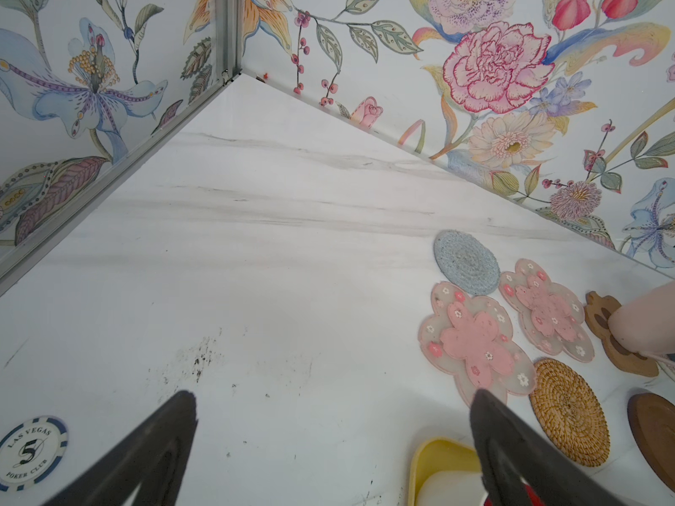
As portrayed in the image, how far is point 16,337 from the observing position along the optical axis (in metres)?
0.229

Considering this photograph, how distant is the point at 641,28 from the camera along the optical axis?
1.279 ft

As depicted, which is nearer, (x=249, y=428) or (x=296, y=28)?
(x=249, y=428)

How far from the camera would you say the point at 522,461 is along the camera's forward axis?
7.2 cm

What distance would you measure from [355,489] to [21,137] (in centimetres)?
44.0

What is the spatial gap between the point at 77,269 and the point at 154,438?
0.278 m

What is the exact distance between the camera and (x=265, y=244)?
1.125ft

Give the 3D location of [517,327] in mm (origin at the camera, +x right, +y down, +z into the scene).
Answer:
(250, 96, 400)

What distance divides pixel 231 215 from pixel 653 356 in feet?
1.999

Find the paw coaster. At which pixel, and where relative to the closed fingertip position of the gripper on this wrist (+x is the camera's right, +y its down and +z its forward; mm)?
(627, 361), offset (424, 98, 328)

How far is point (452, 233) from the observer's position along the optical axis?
0.452 metres

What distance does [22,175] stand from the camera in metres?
0.285

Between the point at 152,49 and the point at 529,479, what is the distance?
52.7 cm

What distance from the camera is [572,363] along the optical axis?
394mm

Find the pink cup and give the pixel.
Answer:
(673, 316)

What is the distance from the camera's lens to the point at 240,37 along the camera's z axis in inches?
19.98

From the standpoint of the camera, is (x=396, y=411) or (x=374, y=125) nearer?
(x=396, y=411)

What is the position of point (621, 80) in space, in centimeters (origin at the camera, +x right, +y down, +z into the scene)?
(43.6, -24.8, 43.6)

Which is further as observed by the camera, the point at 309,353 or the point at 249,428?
the point at 309,353
